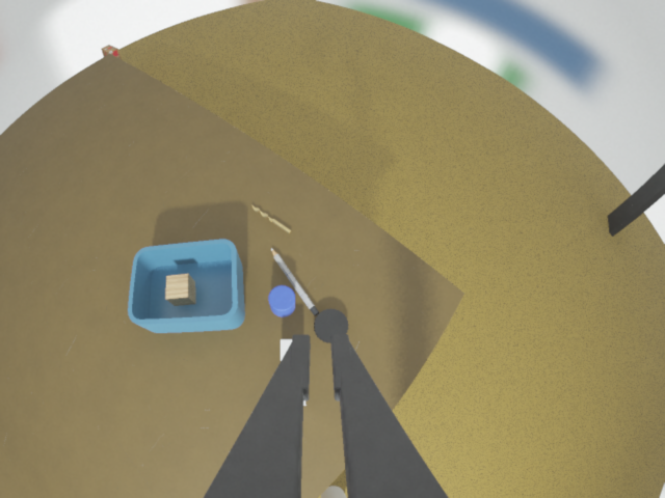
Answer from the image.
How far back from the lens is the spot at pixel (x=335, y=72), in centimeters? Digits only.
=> 208.4
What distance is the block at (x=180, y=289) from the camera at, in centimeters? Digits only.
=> 37.9
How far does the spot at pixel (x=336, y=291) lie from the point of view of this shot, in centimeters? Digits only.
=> 46.0
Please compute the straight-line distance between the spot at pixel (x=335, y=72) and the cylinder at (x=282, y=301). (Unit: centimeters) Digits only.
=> 236.2
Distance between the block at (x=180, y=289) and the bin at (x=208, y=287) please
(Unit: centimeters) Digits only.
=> 5.6
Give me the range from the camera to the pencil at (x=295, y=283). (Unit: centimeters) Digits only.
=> 44.7
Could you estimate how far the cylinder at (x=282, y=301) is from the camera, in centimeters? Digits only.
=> 39.9
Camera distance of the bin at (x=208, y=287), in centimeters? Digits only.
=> 42.7
